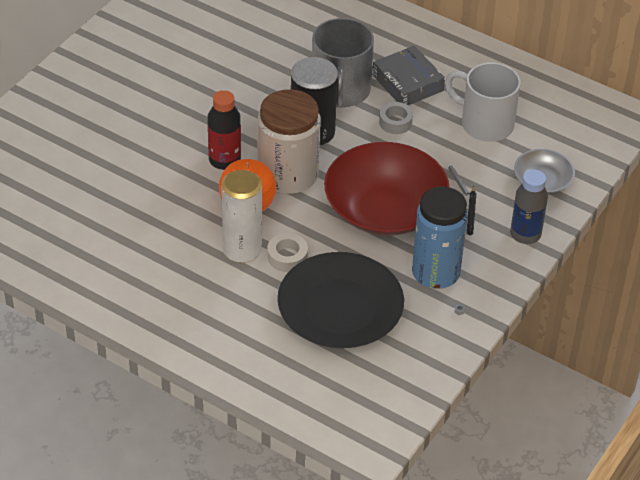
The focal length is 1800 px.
**Question:** What's the depth of the jar at (439, 237) in this frame?
a) 2.35 m b) 1.47 m c) 0.58 m d) 0.92 m
**Answer:** a)

**Question:** Find the depth of the bottle at (529, 208).
a) 1.74 m b) 2.44 m
**Answer:** b)

**Question:** What's the camera depth reading for the bowl at (548, 164)?
a) 5.51 m b) 2.59 m
**Answer:** b)

